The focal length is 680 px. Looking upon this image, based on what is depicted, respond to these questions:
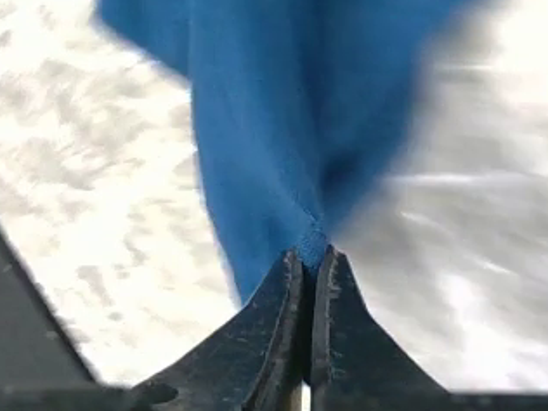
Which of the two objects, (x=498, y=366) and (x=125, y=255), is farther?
(x=125, y=255)

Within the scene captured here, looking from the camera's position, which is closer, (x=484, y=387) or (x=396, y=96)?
(x=396, y=96)

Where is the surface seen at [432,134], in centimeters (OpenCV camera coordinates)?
(5.8, -2.6, 24.3)

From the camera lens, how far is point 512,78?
22.8 centimetres

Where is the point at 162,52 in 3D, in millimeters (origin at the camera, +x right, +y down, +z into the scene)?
(-42, -57, 259)

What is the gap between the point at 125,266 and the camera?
0.994ft

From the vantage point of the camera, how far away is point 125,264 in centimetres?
30.3

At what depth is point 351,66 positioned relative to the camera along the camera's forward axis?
9.45 inches

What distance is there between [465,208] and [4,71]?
193mm

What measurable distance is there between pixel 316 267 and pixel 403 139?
0.126 metres

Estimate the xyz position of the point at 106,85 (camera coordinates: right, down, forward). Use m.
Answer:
(-0.066, -0.047, 0.275)

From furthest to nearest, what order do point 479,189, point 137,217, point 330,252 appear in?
point 137,217
point 479,189
point 330,252

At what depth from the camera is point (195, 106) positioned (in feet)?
0.826

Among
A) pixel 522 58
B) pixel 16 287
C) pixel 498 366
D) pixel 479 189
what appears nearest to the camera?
pixel 522 58

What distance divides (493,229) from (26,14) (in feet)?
0.653

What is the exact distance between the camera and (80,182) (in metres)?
0.294

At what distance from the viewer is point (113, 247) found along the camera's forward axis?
0.988 ft

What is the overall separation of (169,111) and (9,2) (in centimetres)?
7.6

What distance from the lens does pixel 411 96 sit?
0.788 feet

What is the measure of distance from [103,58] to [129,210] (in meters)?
0.064

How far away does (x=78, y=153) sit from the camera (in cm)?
29.0
